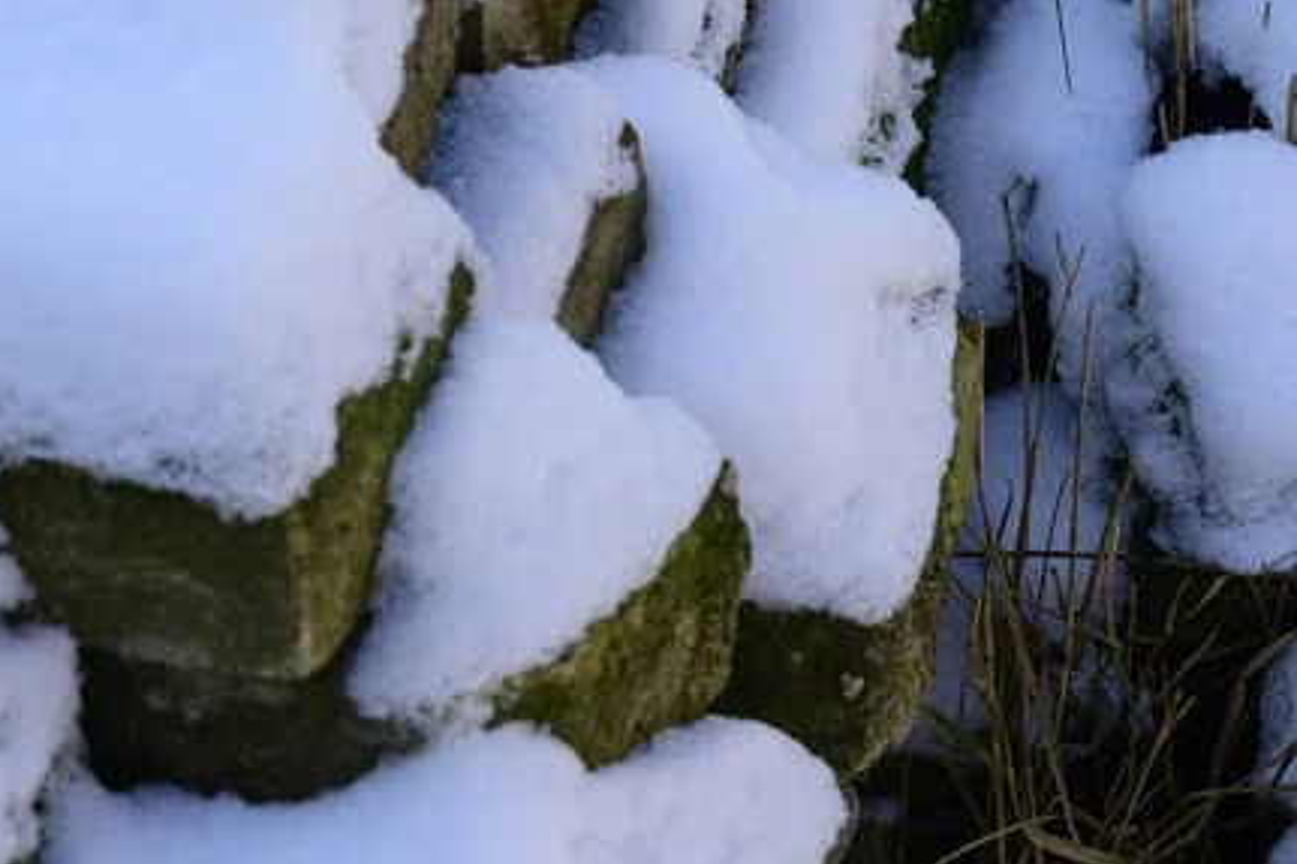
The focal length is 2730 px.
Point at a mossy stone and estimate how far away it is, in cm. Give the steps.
Position in the image: (347, 745)
Endpoints: (88, 757), (732, 630)
Span in the image = sqrt((732 - 88)**2 + (757 - 630)**2) = 656 px
Physical span ~ 32.0 cm
Depth = focal length * physical span / span in the image = 2730 * 32.0 / 656 = 133.2 cm
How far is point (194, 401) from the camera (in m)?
1.184
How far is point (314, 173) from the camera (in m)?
1.211
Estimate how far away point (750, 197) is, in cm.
155.5
